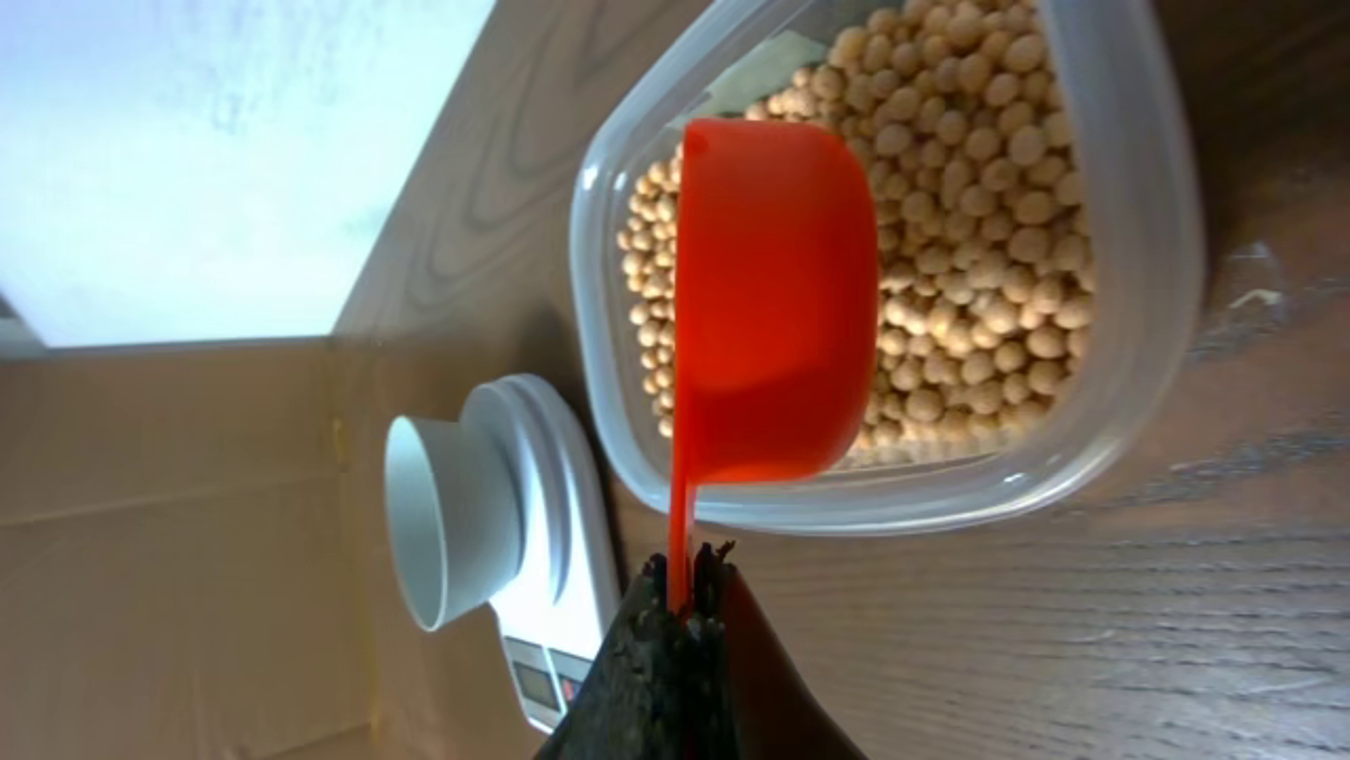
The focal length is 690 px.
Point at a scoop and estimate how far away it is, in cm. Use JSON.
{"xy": [775, 264], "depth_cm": 9.5}
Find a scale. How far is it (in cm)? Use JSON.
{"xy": [555, 604], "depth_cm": 38.1}
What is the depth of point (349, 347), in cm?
95.3
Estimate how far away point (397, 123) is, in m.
0.56
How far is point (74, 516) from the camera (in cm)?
91.0
